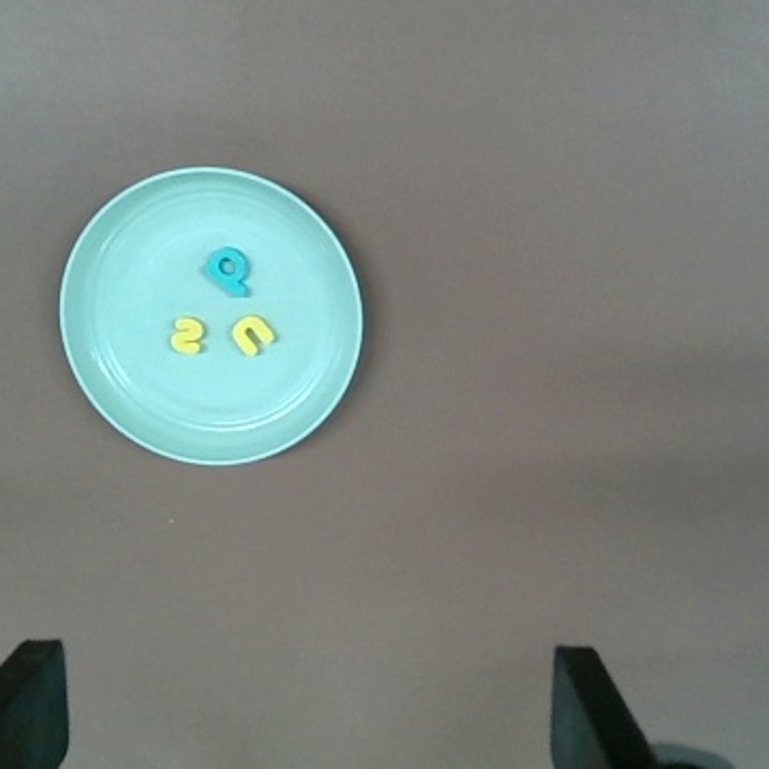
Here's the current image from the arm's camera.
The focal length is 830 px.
The along-axis distance from the fingertips to the blue plate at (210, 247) works out to 402 mm.
Lining my fingers up with the blue plate takes a sideways move of 92 mm left.
Seen from the hand camera, aiming at the blue plate calls for a shift up.
